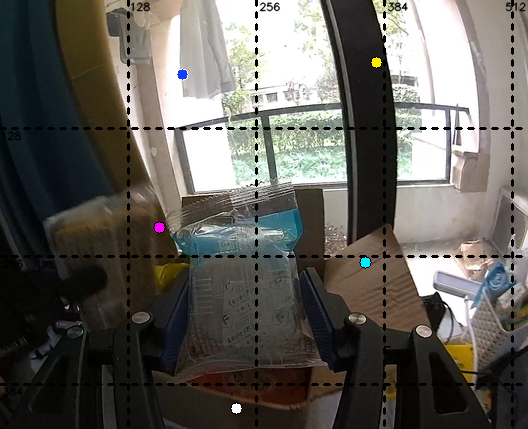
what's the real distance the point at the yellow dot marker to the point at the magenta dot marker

Roughly 0.440 m

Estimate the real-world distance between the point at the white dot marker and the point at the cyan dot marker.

Roughly 0.224 m

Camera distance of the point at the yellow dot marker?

Roughly 0.245 m

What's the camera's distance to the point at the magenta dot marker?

Roughly 0.396 m

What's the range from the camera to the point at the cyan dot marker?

Roughly 0.275 m

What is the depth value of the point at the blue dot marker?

Roughly 1.075 m

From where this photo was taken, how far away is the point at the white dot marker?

Roughly 0.168 m

